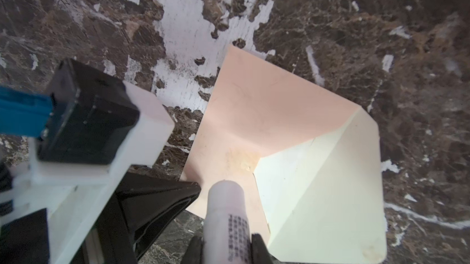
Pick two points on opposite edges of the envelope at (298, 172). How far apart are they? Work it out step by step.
True size ≈ 18.0 cm
Edge pixels: (199, 126), (383, 212)
Apparent size = sqrt((383 - 199)^2 + (212 - 126)^2) = 203 px
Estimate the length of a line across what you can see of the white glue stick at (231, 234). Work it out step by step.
True size ≈ 2.2 cm
Edge pixels: (203, 234), (249, 234)
Apparent size = 249 - 203 = 46 px
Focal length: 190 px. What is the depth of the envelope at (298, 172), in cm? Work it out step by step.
Depth = focal length * true size / apparent size = 190 * 18.0 / 203 = 16.8 cm
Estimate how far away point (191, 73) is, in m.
0.165
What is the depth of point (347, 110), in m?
0.151
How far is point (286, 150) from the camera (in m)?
0.167
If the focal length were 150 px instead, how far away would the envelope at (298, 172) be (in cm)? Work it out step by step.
Depth = focal length * true size / apparent size = 150 * 18.0 / 203 = 13.3 cm
